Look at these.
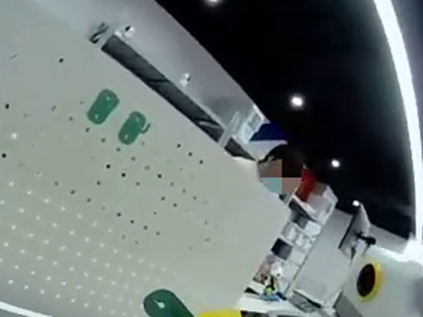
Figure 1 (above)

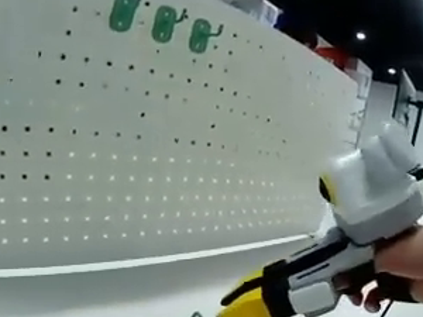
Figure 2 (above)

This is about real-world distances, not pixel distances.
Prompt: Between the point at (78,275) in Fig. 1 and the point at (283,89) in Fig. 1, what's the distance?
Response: approx. 369 cm

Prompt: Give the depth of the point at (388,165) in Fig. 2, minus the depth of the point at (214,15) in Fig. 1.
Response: -289 cm

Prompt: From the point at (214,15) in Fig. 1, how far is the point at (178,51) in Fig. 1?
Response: approx. 59 cm

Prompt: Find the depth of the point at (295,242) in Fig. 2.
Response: approx. 60 cm

